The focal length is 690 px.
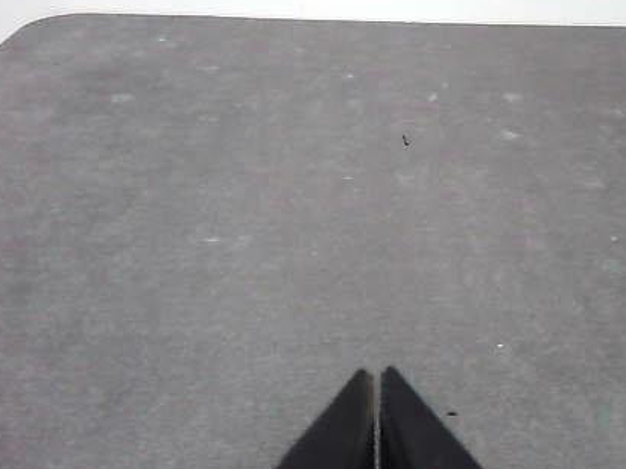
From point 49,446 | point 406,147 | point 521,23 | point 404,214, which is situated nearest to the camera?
point 49,446

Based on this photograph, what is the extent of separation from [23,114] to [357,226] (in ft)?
0.895

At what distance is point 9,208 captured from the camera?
0.406 metres

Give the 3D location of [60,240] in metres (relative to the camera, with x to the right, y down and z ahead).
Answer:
(-0.132, 0.003, 0.378)

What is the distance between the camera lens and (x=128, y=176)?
0.435 m

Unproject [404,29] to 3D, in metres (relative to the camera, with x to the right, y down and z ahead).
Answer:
(0.092, -0.206, 0.683)

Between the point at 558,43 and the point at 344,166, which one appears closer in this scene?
the point at 344,166

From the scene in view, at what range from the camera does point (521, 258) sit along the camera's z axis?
358 millimetres

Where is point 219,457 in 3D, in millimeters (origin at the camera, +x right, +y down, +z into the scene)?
(-34, 82, 258)

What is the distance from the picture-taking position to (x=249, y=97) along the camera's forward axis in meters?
0.538

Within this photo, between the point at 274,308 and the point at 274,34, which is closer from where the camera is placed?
the point at 274,308

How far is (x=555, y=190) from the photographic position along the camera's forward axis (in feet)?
1.367

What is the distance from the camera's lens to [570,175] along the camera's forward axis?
0.433 meters

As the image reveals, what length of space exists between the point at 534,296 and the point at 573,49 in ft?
1.290

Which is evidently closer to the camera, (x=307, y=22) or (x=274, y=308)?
(x=274, y=308)

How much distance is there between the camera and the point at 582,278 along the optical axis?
34.3cm

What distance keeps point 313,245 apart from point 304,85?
0.745 feet

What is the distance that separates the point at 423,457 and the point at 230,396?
20.4 cm

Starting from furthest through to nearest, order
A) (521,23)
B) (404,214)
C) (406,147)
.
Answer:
1. (521,23)
2. (406,147)
3. (404,214)

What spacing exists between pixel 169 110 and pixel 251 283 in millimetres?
221

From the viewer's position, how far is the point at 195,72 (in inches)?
22.85

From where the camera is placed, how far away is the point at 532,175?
0.434m
